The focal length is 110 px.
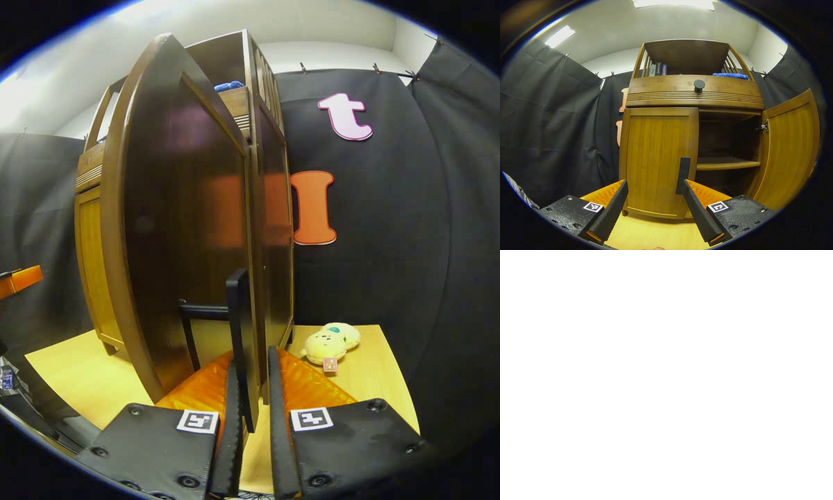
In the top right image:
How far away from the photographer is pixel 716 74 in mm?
422

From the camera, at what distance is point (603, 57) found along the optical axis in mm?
1923

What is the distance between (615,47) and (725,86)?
2.692 metres

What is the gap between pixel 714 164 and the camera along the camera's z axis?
392 millimetres

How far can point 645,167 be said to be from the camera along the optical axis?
0.360 meters

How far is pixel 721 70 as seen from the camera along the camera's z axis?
29.62 inches

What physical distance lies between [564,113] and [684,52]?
1.111 m

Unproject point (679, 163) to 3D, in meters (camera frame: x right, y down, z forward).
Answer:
(0.044, 0.144, 0.348)

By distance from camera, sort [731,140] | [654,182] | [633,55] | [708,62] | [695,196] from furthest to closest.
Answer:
[633,55]
[708,62]
[731,140]
[654,182]
[695,196]

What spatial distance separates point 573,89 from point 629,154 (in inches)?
38.45

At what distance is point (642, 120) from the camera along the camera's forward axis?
39.2 centimetres

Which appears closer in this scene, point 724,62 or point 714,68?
point 724,62

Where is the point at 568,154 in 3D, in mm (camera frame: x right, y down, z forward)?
(-820, 283, 629)

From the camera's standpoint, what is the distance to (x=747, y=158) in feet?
1.371

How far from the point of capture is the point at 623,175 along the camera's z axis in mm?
359

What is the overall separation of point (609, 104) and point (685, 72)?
84.8cm

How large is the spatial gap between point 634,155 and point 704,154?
0.466 metres

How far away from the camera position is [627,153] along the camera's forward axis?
1.233 feet

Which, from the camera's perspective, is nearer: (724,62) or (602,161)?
(724,62)

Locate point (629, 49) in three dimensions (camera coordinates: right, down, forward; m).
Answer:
(-0.762, -1.953, 1.846)

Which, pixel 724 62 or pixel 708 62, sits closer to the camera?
pixel 724 62

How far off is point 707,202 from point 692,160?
268 millimetres

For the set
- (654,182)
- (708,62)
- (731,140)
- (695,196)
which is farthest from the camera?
(708,62)
